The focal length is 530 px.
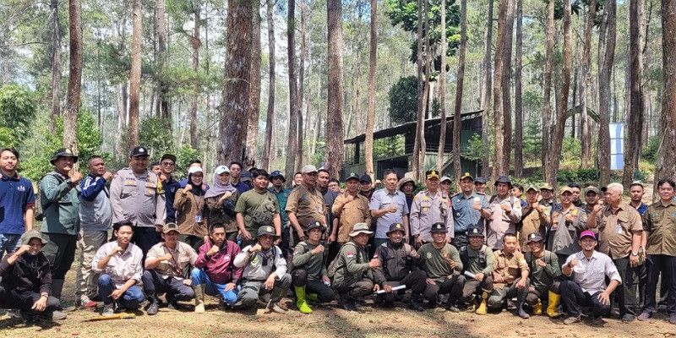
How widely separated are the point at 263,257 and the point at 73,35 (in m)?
9.98

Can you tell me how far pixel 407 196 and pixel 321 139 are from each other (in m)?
49.2

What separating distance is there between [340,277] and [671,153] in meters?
5.61

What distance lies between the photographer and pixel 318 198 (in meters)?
7.33

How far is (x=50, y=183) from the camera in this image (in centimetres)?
581

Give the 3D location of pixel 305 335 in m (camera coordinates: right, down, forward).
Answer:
(-0.35, 1.79, 5.73)

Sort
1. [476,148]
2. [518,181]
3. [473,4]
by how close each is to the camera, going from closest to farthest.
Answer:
[518,181] → [476,148] → [473,4]

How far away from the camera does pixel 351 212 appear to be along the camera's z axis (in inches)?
288

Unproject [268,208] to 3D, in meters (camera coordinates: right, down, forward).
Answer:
(-0.92, 0.52, 7.02)

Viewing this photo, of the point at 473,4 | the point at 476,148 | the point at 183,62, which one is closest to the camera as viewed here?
the point at 476,148

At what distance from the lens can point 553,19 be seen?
1853 cm

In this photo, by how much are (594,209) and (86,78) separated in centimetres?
5380

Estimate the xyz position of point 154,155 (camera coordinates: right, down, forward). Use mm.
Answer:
(-7300, -520, 21094)

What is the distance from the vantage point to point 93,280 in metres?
6.23

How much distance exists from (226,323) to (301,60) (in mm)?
25132

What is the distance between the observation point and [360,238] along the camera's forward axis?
6.99m

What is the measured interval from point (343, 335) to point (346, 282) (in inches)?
43.8

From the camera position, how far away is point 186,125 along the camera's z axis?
63656mm

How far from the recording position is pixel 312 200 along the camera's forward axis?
7215mm

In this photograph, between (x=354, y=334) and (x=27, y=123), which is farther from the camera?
(x=27, y=123)

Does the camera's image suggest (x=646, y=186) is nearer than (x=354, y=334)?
No

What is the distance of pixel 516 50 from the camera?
75.3 feet

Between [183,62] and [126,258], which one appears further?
[183,62]
